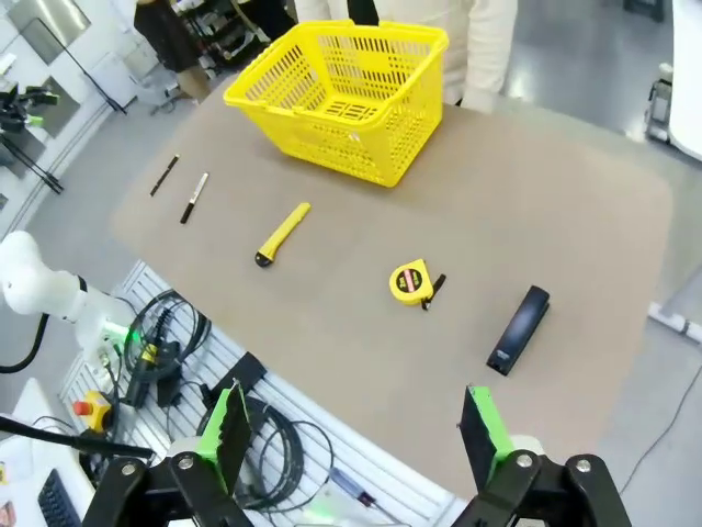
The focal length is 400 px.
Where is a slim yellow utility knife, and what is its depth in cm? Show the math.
Pixel: (267, 253)
Edge pixels: (259, 264), (305, 203)
Size in the image = sqrt((305 - 259)^2 + (264 - 203)^2) = 76 px
True size: about 14.6 cm
Depth = focal length * true size / size in the image = 400 * 14.6 / 76 = 76.8 cm
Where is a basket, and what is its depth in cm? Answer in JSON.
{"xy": [344, 96], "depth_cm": 80.2}
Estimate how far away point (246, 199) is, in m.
0.871
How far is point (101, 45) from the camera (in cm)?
287.3
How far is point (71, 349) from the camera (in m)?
2.028
